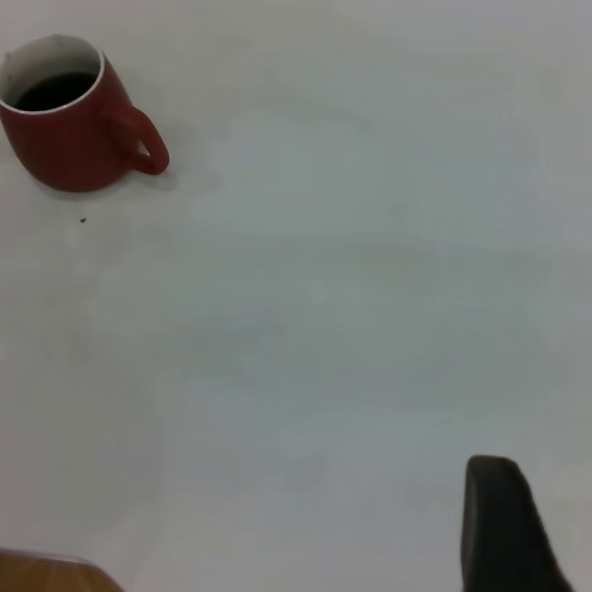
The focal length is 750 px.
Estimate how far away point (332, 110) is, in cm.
56.1
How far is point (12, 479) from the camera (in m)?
0.426
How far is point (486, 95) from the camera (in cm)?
56.8
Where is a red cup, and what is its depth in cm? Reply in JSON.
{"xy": [62, 130], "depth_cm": 46.6}
